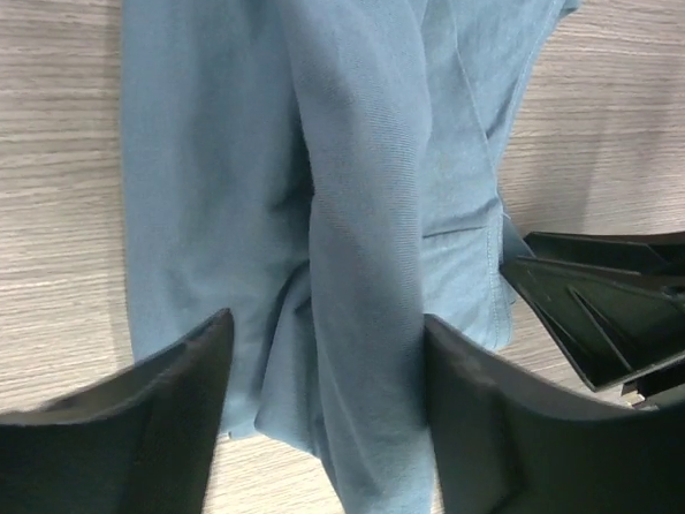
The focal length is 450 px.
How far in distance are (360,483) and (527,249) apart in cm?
18.1

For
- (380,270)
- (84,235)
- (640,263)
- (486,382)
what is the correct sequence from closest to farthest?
1. (486,382)
2. (380,270)
3. (84,235)
4. (640,263)

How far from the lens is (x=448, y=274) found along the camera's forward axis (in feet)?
0.809

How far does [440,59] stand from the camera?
0.209 metres

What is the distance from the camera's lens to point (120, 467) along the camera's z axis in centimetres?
6.7

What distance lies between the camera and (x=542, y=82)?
0.250 metres

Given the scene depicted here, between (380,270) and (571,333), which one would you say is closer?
(380,270)

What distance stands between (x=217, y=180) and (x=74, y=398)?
4.45 inches

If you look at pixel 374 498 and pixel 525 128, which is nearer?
pixel 374 498

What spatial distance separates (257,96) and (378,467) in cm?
13.5

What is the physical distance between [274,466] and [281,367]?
10.5cm

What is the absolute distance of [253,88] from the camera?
0.169 m

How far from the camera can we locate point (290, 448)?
26.4cm

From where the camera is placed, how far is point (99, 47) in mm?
167

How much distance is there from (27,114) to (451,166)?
0.597 ft

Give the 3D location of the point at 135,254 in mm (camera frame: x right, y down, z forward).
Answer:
(-83, -1, 179)

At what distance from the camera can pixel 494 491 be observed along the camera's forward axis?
8.0 centimetres

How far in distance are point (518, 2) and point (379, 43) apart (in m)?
0.128

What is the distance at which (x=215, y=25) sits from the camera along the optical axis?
16.4 cm

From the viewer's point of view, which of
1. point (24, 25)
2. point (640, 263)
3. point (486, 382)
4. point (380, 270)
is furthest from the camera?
point (640, 263)

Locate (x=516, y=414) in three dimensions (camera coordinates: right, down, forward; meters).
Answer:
(0.028, 0.025, 0.071)

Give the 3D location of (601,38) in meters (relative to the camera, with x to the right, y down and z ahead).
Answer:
(0.147, -0.123, 0.257)
